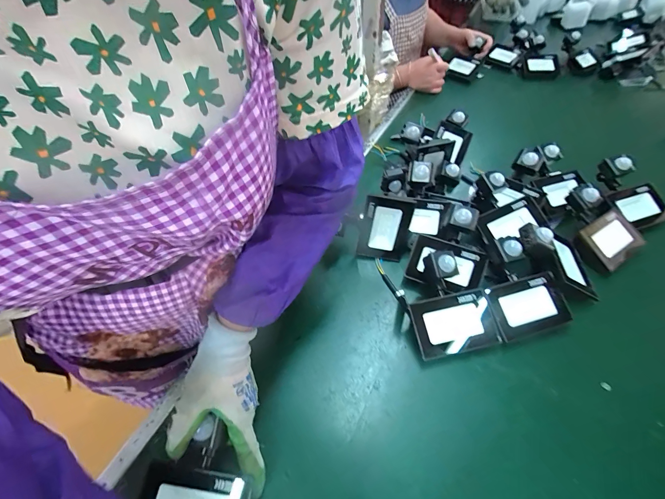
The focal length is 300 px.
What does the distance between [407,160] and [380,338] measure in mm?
428

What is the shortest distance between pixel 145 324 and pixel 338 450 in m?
0.25

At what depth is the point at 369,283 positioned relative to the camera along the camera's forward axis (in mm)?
485

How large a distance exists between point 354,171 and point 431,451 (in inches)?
12.71

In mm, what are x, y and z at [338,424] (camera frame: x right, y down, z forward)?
(7, 208, 362)

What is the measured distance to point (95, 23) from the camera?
0.14m

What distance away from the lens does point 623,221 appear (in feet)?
1.61

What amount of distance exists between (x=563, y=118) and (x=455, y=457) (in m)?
1.02

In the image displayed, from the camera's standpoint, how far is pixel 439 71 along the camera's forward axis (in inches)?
33.76

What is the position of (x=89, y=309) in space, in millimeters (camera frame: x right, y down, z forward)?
(-216, 53, 270)

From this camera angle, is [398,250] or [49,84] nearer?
[49,84]

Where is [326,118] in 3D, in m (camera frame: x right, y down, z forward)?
(-0.005, -0.110, 0.256)

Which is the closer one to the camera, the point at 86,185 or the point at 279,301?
the point at 86,185

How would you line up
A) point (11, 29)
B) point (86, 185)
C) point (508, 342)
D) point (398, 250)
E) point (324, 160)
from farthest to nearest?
point (398, 250) > point (508, 342) > point (324, 160) > point (86, 185) > point (11, 29)

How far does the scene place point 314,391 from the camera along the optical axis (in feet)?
1.26

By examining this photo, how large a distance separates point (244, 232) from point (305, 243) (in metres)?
0.11

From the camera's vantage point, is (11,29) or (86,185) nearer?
(11,29)

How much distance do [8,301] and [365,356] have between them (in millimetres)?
350

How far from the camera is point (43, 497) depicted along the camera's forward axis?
213 millimetres

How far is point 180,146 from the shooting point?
0.17 m

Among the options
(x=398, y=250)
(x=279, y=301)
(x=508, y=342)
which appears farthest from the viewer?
(x=398, y=250)

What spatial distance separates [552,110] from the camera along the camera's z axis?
0.95m

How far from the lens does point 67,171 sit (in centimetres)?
16.0
